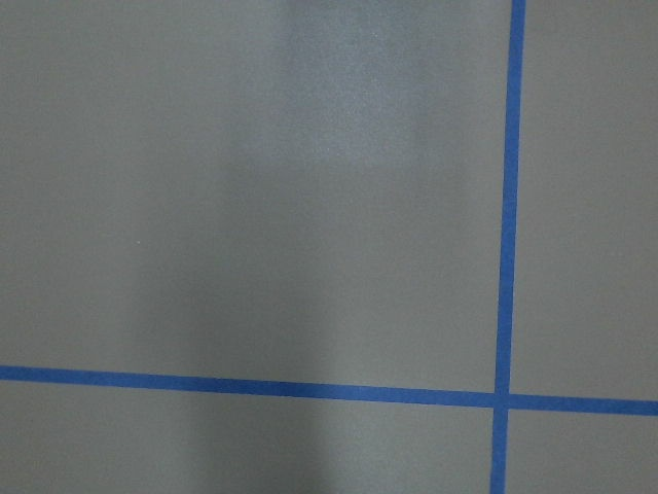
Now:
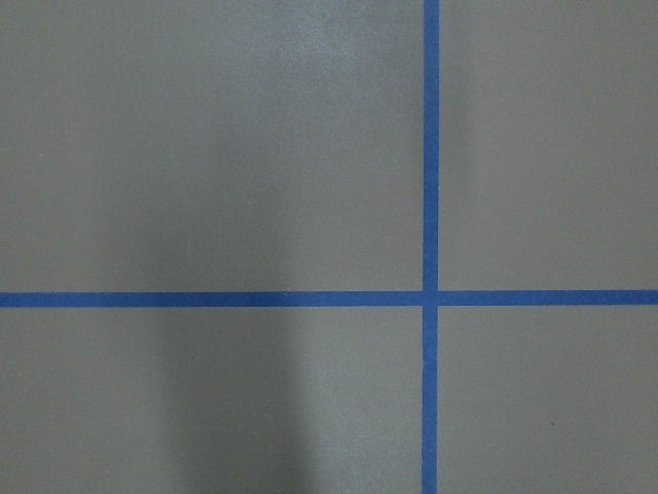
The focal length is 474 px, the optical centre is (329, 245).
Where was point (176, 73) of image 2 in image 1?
[270, 172]
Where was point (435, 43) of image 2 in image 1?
[514, 158]
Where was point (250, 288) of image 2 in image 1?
[326, 380]
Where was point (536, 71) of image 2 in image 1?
[608, 189]
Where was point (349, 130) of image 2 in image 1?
[429, 234]
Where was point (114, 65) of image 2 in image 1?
[213, 161]
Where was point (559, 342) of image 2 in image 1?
[626, 451]
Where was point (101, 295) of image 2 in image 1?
[182, 378]
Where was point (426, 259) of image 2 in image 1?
[498, 362]
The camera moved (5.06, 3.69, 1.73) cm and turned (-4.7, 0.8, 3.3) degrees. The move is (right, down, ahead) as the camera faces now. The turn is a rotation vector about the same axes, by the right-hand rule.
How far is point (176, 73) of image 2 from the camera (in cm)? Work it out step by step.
In image 1: (270, 172)
Lens distortion: small
Corrected for the turn = (270, 172) rotated by (4.7, -0.8, -3.3) degrees = (257, 135)
Shift in x = 257 - 176 = 81 px
Pixels from centre = 257 - 329 = -72 px
Depth = (focal length * move right - pixels from centre * move ahead) / shift = (474 * 5.06 - (-72) * 1.73) / 81 = (2398.44 - (-124.56)) / 81 = 2523 / 81 = 31.1 cm
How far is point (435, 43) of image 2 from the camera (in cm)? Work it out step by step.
In image 1: (514, 158)
Lens distortion: small
Corrected for the turn = (514, 158) rotated by (4.7, -0.8, -3.3) degrees = (503, 107)
Shift in x = 503 - 435 = 68 px
Pixels from centre = 503 - 329 = 174 px
Depth = (focal length * move right - pixels from centre * move ahead) / shift = (474 * 5.06 - 174 * 1.73) / 68 = (2398.44 - 301.02) / 68 = 2097.42 / 68 = 30.8 cm
